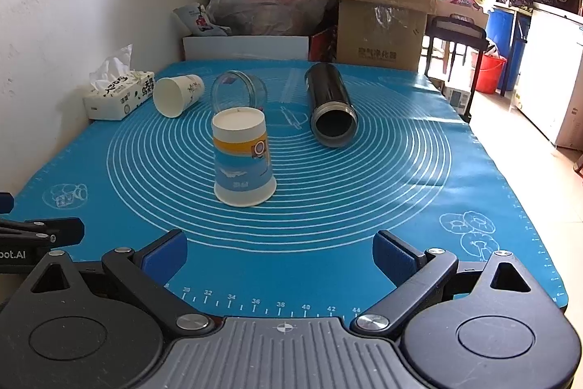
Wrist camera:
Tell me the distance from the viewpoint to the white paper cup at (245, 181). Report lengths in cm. Around 30.2 cm.
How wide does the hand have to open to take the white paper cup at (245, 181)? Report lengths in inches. Around 2.2 in.
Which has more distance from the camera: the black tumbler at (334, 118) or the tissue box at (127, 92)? The tissue box.
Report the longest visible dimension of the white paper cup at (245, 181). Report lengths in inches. Around 4.0 in.
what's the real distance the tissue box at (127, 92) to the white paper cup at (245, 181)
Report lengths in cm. Around 34.4 cm.
